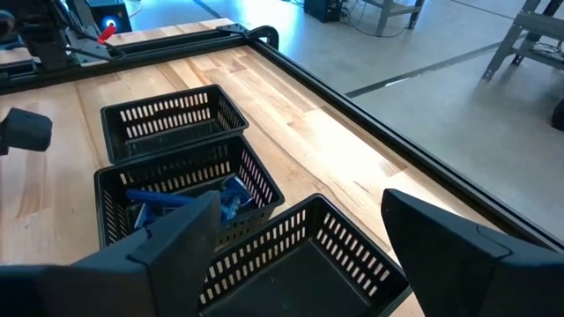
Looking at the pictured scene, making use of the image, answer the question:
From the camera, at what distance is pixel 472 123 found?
1979 mm

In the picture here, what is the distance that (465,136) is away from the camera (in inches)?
73.34

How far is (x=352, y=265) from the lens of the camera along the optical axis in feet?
0.852

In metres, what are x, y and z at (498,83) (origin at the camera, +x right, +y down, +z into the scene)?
(1.876, -0.632, 2.447)

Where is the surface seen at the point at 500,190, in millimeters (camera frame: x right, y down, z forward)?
(1183, 184, 1526)

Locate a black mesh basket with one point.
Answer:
[303,269]

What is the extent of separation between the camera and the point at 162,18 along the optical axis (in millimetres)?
3040

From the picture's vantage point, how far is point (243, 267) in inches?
9.77

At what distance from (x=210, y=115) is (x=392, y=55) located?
2.758 meters

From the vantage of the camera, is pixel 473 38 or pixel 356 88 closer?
pixel 356 88

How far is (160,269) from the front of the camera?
63mm

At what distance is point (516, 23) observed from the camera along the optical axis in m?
2.160

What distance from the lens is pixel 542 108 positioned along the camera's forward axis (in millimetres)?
2173

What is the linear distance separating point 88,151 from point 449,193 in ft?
1.524

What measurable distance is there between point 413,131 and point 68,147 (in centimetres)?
189.6

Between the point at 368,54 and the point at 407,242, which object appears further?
the point at 368,54

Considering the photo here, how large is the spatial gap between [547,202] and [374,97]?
1185 mm
